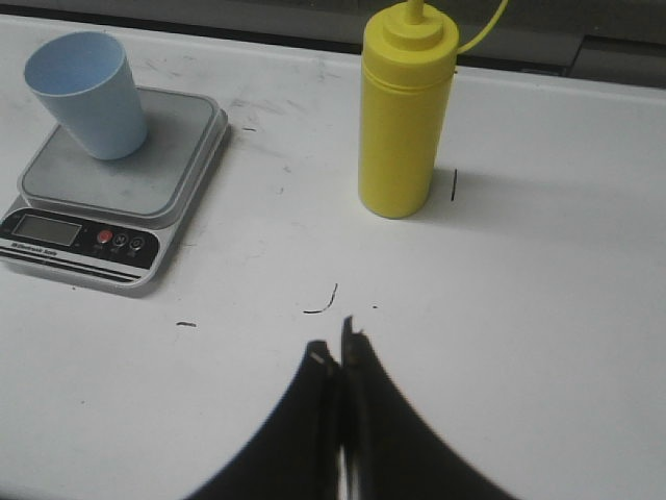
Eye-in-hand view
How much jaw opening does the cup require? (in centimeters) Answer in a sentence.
The real-world width of the cup is close to 7.0 centimeters.
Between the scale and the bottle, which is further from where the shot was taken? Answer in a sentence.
Between the bottle and the scale, the object deeper in the scene is the scale.
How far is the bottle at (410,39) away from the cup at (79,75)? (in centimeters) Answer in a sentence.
The distance of the bottle at (410,39) from the cup at (79,75) is about 27.7 centimeters.
